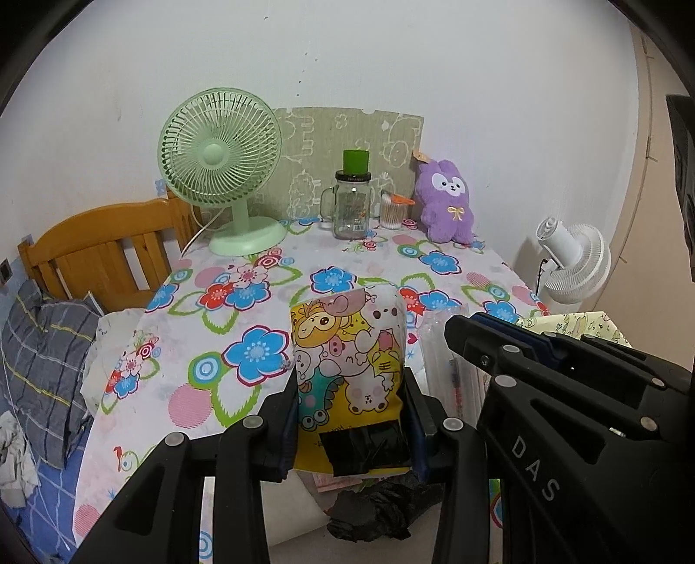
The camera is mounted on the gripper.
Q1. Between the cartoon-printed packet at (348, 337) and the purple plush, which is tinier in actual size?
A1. The cartoon-printed packet

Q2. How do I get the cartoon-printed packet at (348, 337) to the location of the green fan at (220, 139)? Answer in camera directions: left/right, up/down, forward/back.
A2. Left by 0.195 m, up by 0.260 m and forward by 0.216 m

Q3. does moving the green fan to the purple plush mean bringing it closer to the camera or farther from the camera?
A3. Farther

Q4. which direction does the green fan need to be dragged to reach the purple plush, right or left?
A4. Right

